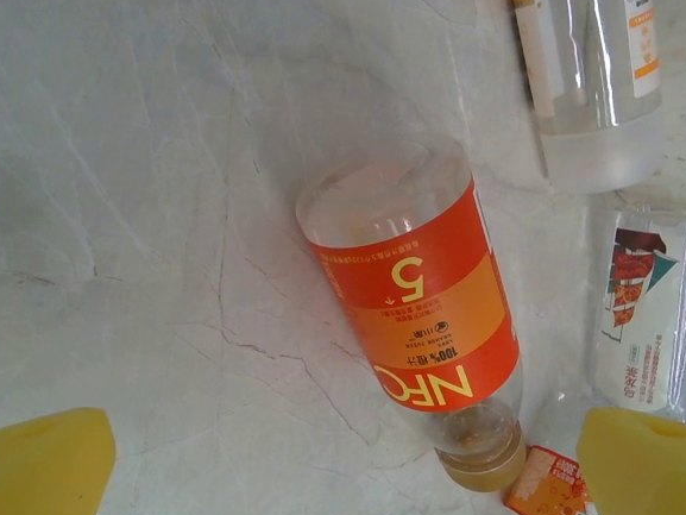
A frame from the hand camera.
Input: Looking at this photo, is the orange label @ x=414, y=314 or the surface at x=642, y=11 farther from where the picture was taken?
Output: the surface at x=642, y=11
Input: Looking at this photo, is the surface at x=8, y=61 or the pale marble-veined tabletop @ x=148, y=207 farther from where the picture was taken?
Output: the pale marble-veined tabletop @ x=148, y=207
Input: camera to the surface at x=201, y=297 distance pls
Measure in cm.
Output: 15.7 centimeters
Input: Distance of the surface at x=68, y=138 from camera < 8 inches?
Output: yes
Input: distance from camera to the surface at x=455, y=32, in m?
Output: 0.217 meters
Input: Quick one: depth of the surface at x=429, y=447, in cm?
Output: 23.8 centimeters
